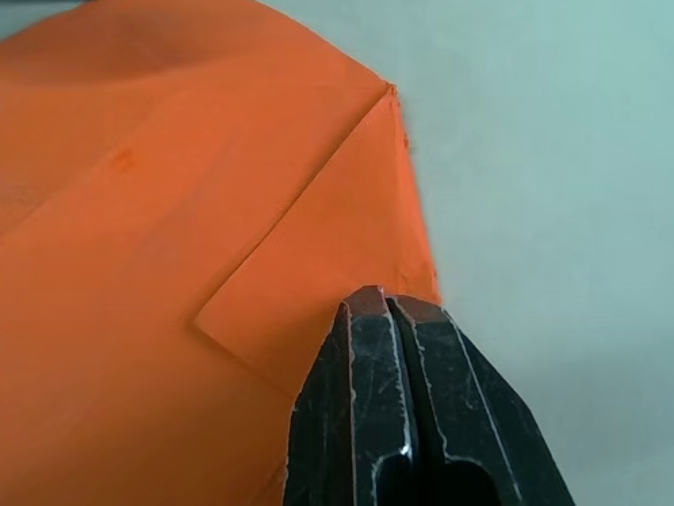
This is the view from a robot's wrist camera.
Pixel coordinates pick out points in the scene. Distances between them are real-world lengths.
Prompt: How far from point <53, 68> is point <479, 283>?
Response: About 10.6 cm.

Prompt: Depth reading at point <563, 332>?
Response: About 10.7 cm.

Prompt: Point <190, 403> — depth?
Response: About 9.2 cm.

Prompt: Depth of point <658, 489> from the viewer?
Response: About 9.3 cm.

